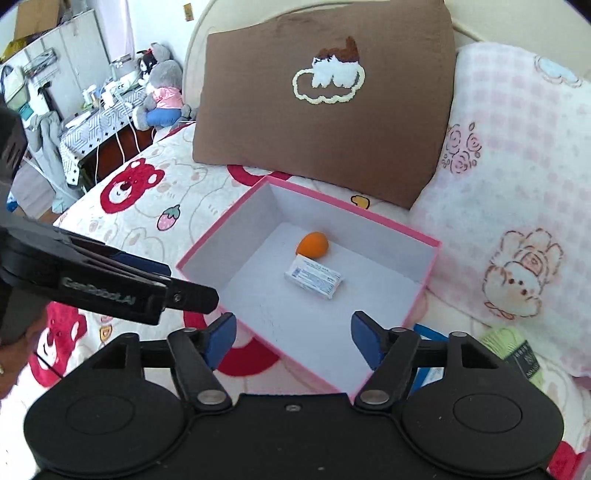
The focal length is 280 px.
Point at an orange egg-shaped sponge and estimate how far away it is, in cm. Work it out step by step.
Pixel: (313, 245)
Endpoints: (301, 240), (327, 250)
Apparent size = √((327 − 301)² + (250 − 240)²) = 28 px
Physical size ≈ 4.2 cm
Depth = focal length × physical size / apparent size = 280 × 4.2 / 28 = 42.0 cm
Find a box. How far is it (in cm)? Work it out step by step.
Pixel: (384, 262)
Endpoints: (260, 339), (351, 204)
Apparent size = √((351 − 260)² + (339 − 204)²) = 163 px
Physical size ≈ 21.6 cm
Depth = focal length × physical size / apparent size = 280 × 21.6 / 163 = 37.1 cm
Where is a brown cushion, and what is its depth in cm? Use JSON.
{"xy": [376, 144], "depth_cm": 37.3}
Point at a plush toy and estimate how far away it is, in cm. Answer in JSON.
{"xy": [163, 107], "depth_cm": 97.7}
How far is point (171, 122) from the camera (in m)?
0.996
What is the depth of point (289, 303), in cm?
38.8
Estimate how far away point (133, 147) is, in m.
1.090
